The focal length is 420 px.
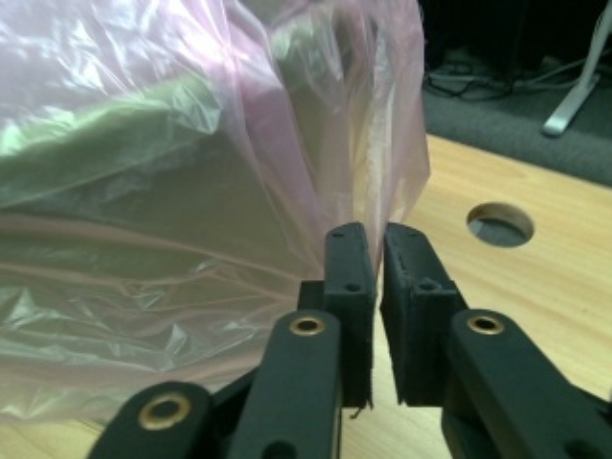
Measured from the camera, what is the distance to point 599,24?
4.626ft

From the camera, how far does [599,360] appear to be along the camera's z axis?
226 mm

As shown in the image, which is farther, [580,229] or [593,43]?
[593,43]

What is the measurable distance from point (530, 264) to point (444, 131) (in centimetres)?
136.1

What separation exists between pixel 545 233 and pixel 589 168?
1263 mm

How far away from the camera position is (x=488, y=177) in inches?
13.70

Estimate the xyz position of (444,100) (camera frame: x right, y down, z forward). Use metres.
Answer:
(0.573, -0.532, 1.680)

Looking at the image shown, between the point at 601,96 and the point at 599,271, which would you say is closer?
the point at 599,271

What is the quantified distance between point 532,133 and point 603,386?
4.843 ft

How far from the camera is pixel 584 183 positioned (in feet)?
1.078

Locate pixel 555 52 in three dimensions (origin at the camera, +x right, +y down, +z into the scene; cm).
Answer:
(107.4, -76.1, 170.4)

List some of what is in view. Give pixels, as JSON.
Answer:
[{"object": "bag", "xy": [384, 179]}]

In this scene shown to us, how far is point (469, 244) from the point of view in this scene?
29.9 centimetres

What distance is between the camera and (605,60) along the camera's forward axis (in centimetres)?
159.3

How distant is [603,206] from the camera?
309mm

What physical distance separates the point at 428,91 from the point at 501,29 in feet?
1.172

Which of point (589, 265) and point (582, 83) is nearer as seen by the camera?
point (589, 265)

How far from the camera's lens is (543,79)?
166.3 cm
